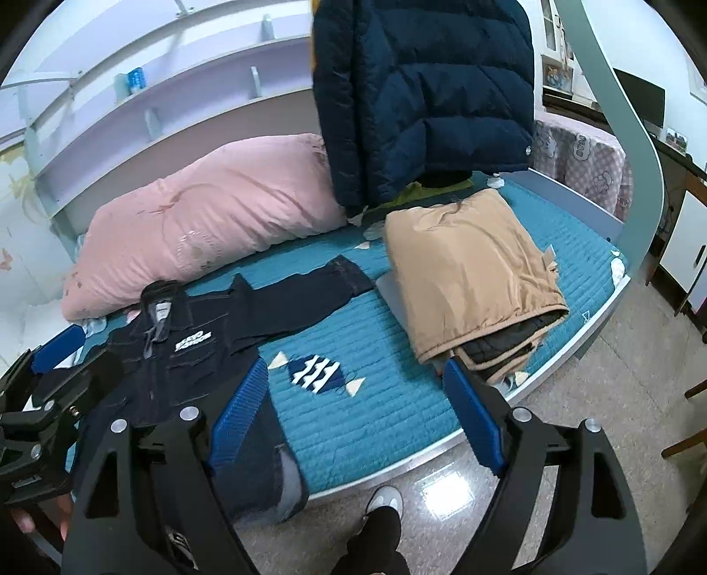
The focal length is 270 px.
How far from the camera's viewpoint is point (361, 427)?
34.8cm

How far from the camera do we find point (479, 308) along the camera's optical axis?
31.9cm

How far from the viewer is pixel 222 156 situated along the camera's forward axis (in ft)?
2.176

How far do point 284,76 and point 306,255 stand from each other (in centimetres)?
82.0

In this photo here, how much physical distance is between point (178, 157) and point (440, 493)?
1.548 m

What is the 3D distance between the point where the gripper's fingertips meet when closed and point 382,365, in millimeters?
304

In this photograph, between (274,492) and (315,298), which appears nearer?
(274,492)

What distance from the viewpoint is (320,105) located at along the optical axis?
1.387ft

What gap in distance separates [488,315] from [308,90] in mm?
1079

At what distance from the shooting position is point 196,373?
1.429 ft

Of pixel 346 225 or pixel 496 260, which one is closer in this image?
pixel 496 260

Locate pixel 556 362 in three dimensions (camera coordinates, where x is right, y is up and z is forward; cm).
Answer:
(37.0, -13.7, 37.7)

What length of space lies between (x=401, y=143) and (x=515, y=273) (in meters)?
0.340

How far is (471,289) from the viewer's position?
0.333m

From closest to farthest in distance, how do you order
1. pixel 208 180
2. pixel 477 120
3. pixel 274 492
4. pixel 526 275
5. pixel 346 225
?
pixel 274 492 → pixel 526 275 → pixel 477 120 → pixel 208 180 → pixel 346 225

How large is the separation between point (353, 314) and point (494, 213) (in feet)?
1.014

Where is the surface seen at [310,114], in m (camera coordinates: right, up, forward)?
(-0.177, 0.724, 0.974)

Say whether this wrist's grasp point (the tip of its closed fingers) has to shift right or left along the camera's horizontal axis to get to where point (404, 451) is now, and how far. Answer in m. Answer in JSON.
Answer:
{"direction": "right", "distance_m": 0.069}

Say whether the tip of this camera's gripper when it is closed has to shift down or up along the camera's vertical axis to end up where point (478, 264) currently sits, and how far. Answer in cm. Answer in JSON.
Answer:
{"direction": "up", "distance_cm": 6.7}

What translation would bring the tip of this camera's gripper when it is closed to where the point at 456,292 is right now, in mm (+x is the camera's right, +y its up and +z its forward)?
(133, 29, 206)

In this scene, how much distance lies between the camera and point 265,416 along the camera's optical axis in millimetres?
366

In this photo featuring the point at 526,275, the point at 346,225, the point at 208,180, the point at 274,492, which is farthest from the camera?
the point at 346,225

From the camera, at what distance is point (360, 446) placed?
328 millimetres

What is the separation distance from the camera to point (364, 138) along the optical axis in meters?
0.456

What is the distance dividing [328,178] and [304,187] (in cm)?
6.2

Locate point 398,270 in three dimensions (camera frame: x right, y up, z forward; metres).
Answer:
(0.069, 0.024, 0.407)

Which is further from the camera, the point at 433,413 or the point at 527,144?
the point at 527,144
